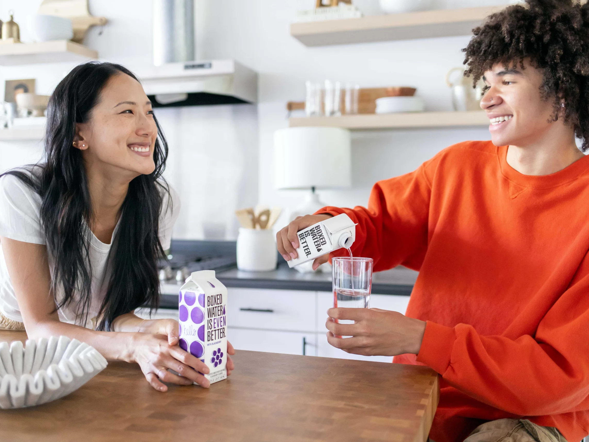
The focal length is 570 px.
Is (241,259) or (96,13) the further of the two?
(96,13)

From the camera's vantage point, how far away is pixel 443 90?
2.61 m

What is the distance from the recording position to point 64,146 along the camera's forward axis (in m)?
1.37

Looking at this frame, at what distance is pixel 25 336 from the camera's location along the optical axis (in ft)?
4.03

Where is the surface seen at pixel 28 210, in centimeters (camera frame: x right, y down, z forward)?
(-60, -2, 128)

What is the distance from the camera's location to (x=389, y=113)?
2.47 meters

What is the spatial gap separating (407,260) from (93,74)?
948 millimetres

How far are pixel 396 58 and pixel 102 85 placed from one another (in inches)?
64.9

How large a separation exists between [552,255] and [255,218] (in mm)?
1583

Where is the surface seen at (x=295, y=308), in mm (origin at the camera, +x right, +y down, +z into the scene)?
(4, 337, 2180)

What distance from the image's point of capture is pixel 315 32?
2.49 meters

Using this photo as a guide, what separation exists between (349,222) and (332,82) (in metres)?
1.73

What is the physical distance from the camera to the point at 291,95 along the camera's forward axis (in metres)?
2.83

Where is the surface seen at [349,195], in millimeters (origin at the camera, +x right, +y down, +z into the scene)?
(268, -123, 2755)

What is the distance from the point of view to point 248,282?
7.28 feet

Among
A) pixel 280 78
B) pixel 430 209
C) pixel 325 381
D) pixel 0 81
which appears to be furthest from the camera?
pixel 0 81

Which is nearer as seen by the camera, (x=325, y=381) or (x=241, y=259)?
(x=325, y=381)

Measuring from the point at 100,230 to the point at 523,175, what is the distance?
1.03m

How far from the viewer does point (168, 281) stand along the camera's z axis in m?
2.35

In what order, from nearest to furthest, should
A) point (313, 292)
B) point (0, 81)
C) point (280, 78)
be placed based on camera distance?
point (313, 292)
point (280, 78)
point (0, 81)

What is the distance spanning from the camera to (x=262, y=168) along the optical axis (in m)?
2.90

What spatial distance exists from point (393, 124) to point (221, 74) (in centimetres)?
80

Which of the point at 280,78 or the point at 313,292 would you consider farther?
the point at 280,78
